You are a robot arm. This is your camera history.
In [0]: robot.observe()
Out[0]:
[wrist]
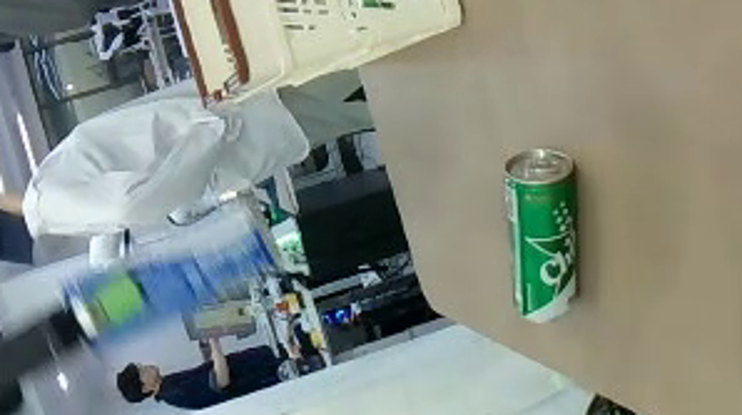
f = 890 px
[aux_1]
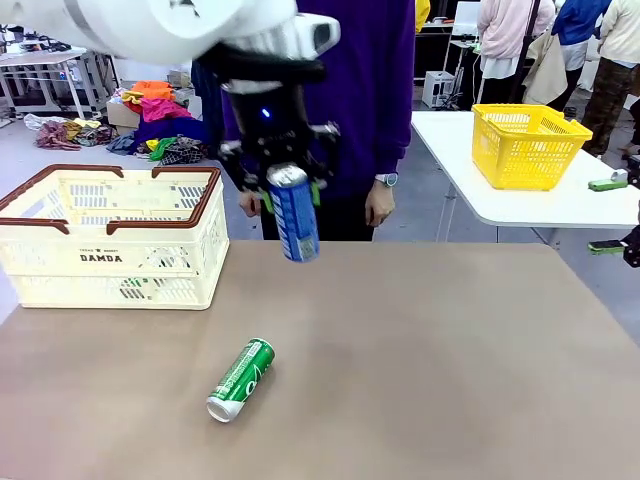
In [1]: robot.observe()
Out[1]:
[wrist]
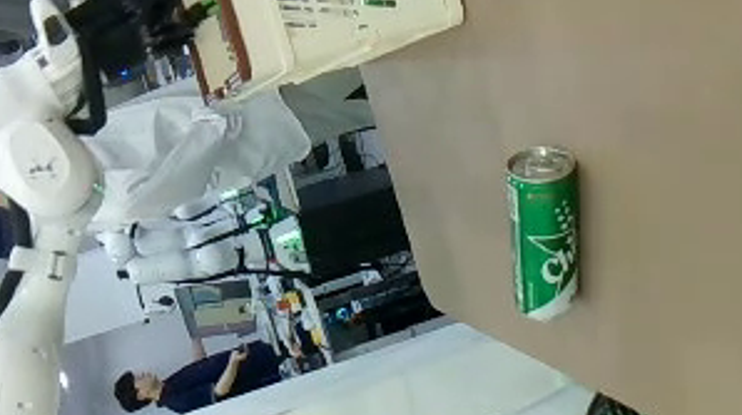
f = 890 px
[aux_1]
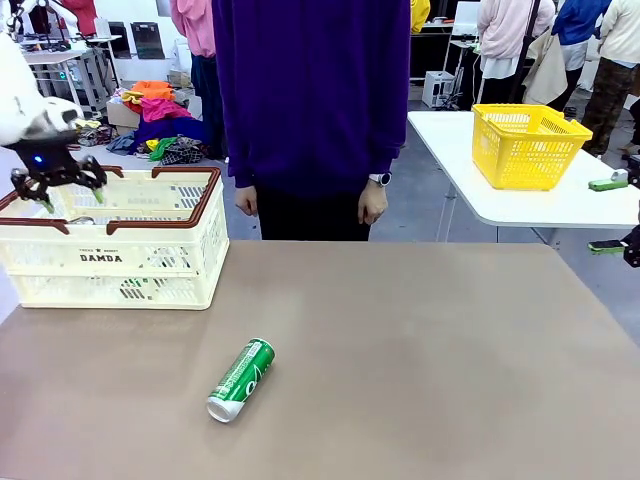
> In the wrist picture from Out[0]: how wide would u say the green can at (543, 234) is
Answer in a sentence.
I'd put it at 2.0 inches.
